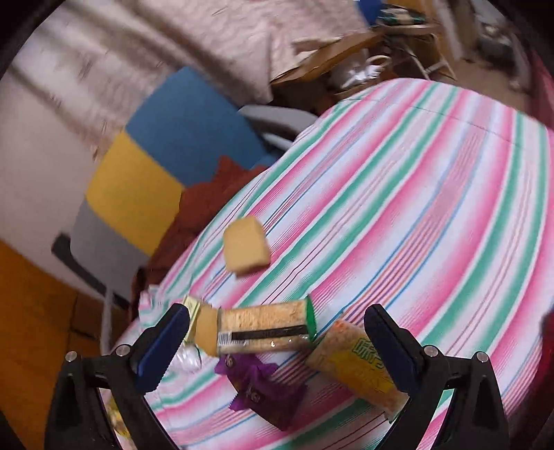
For the sponge at 247,252, is its width over 2cm? (yes/no)
=> yes
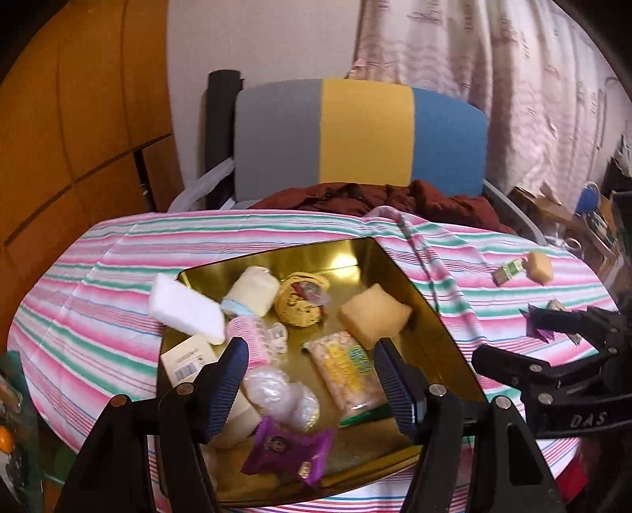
For the tan sponge at 371,316, is its width over 4cm? (yes/no)
=> yes
